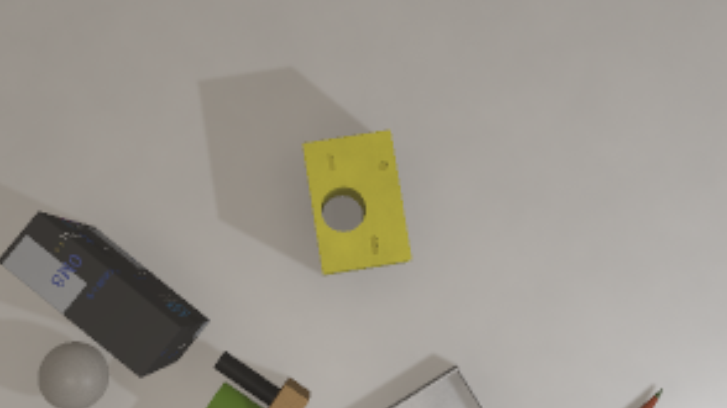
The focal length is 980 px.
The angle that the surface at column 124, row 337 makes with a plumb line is 90 deg.
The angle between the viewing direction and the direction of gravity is 6 deg.
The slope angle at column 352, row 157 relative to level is 0 deg.
